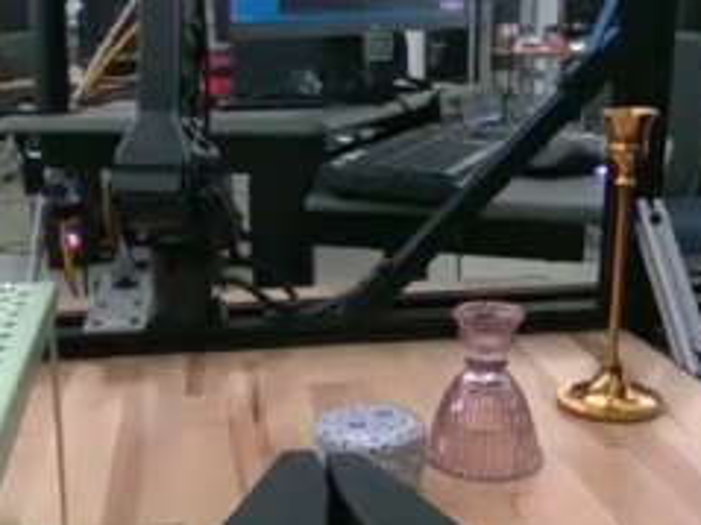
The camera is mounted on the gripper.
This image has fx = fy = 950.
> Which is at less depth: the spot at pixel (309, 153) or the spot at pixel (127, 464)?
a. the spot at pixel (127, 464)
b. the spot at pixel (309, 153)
a. the spot at pixel (127, 464)
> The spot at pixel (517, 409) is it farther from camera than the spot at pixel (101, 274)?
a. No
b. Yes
a. No
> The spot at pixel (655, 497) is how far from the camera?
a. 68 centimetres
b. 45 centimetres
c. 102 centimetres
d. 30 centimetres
b. 45 centimetres
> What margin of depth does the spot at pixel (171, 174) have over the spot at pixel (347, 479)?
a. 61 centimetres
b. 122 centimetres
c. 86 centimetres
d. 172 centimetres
a. 61 centimetres
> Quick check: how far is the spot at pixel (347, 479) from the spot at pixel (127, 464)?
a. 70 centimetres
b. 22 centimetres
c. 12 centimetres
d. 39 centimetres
d. 39 centimetres
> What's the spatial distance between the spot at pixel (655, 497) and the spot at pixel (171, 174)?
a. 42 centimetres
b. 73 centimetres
a. 42 centimetres
